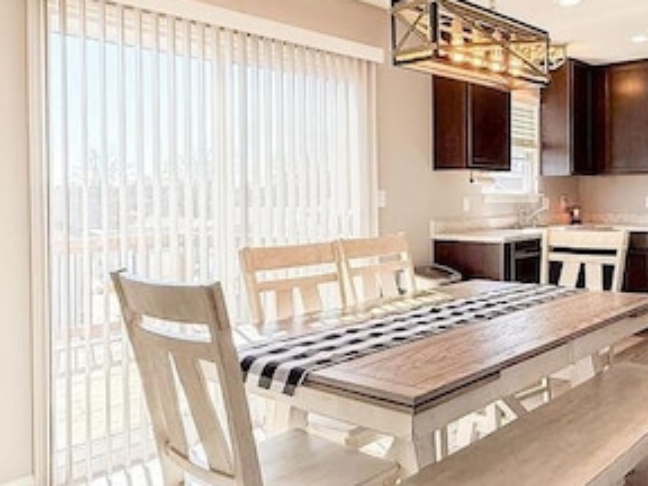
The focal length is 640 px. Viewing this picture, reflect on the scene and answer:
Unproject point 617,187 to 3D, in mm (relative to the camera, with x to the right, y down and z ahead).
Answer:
(2864, -534, 5778)

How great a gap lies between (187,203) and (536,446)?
214 centimetres

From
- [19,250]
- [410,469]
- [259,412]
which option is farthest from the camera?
[259,412]

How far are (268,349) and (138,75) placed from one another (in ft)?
5.69

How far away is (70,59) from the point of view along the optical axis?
305 cm

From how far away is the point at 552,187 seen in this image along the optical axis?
5.84m

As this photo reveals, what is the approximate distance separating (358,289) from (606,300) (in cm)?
112

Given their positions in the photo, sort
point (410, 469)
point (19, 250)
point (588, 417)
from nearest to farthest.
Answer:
point (410, 469) < point (588, 417) < point (19, 250)

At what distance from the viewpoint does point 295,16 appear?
3838 millimetres

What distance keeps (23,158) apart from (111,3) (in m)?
0.80

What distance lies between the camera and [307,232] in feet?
12.8

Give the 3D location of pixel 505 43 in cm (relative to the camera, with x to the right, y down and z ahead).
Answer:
(71, -78, 239)

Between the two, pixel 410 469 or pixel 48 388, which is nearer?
pixel 410 469

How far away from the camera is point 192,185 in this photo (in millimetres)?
3416

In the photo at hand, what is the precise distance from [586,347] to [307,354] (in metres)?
0.99

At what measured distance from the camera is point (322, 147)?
156 inches

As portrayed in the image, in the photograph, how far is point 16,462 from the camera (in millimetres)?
3042

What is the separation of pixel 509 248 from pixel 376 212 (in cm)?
101

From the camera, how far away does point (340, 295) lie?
2.93m

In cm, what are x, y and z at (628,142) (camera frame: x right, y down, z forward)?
(278, -91, 536)

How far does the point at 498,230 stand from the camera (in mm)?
5097

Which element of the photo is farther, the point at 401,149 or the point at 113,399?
the point at 401,149
